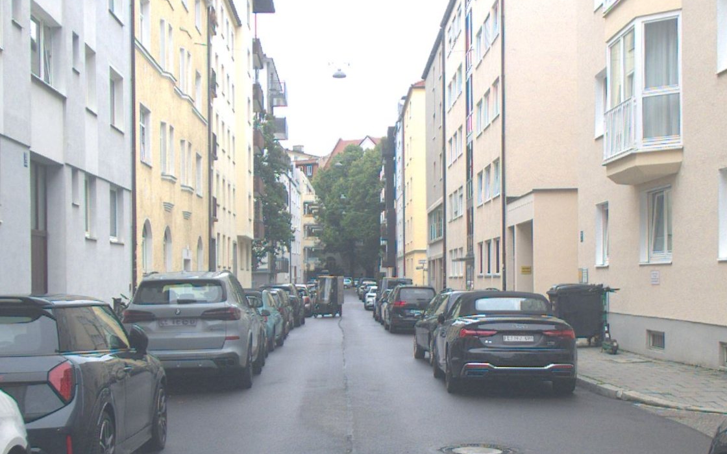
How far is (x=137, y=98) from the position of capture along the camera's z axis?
30.4 m

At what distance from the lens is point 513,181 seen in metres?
36.2

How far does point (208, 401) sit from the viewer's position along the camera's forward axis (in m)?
14.1

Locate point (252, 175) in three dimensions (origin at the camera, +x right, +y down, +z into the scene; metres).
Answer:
(-6.77, -2.99, 64.38)

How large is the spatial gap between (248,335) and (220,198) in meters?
36.0

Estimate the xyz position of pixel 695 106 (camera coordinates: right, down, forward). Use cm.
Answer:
(555, -192, 1765)

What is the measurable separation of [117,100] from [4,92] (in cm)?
1020

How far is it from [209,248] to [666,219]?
95.6ft

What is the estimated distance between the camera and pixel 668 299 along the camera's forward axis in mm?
18895

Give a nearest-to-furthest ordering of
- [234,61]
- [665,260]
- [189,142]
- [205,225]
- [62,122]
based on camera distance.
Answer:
1. [665,260]
2. [62,122]
3. [189,142]
4. [205,225]
5. [234,61]

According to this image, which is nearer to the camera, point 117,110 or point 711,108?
point 711,108

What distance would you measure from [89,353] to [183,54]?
33.4 metres

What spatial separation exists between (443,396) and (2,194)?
854cm

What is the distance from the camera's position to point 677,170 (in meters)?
18.3

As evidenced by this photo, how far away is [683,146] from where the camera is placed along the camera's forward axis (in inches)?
711

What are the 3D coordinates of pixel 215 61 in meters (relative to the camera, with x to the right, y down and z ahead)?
(-6.93, -7.35, 49.41)

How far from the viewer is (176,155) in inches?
1460

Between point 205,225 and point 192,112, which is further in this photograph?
point 205,225

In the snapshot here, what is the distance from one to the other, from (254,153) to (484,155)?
3032cm

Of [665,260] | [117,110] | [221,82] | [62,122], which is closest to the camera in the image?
[665,260]

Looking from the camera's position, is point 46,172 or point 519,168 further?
point 519,168

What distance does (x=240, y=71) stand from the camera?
60.4m

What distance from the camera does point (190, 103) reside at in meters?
39.7
